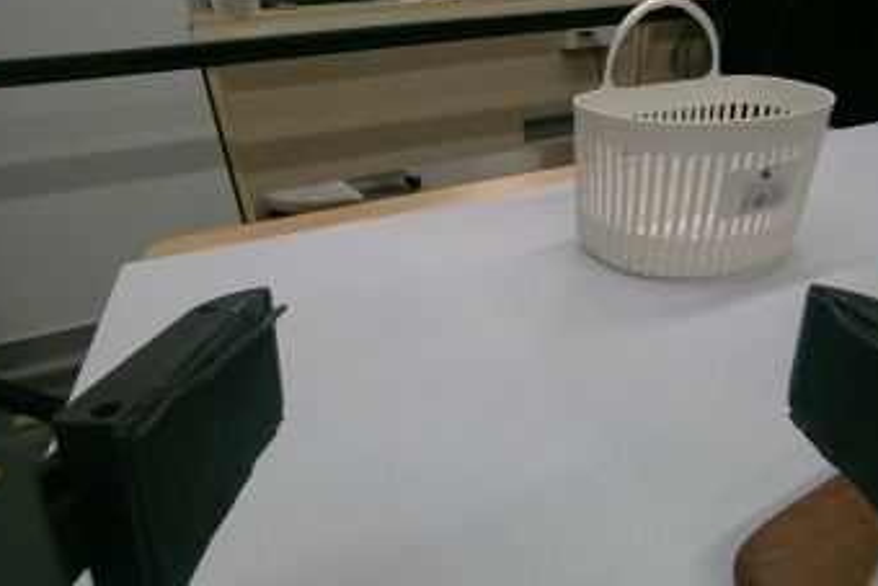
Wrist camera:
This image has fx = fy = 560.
Q: Nudging the wooden hairbrush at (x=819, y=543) so it sits further from the image's vertical centre line means moving it which way, right or left?
A: right
Q: Which way should the camera pan to bring the wooden hairbrush to the centre of the view, right or left?
A: right
Q: Should a centred tool travel towards or away from the right side of the frame to grab the basket at (x=695, y=148)?
A: towards
